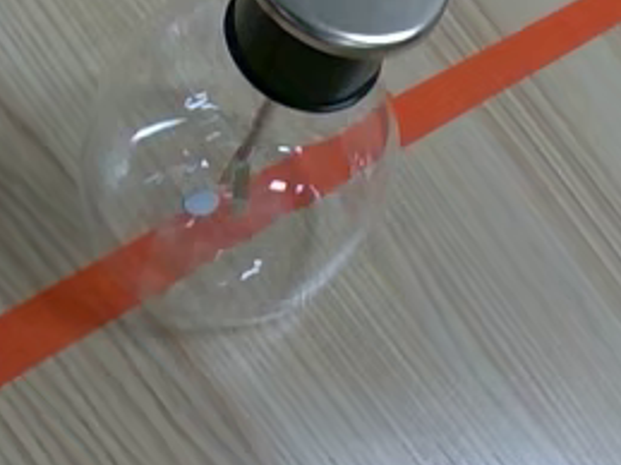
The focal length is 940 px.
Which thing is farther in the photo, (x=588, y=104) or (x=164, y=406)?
(x=588, y=104)

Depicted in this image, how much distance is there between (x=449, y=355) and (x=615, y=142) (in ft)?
0.45

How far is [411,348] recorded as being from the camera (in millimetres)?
348

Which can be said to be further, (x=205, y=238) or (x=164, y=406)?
(x=164, y=406)

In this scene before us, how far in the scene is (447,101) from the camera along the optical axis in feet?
1.30

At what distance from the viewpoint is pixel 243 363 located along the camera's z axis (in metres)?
0.33

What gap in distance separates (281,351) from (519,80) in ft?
0.55

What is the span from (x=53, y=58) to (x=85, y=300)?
92 mm

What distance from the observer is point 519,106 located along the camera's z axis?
15.98 inches

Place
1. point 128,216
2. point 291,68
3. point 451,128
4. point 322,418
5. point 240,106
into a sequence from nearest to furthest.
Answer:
point 291,68
point 240,106
point 128,216
point 322,418
point 451,128

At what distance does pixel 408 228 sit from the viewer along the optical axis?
14.46 inches

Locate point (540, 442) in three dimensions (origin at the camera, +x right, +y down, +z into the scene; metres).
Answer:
(0.088, 0.080, 0.347)

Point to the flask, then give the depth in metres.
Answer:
(267, 123), 0.246 metres

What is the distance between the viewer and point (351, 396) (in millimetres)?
335

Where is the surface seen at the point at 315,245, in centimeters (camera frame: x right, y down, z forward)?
(0.2, 0.5, 30.5)

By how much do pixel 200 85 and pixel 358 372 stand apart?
0.13 meters

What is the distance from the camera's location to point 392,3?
0.21m

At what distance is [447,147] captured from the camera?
38.7cm
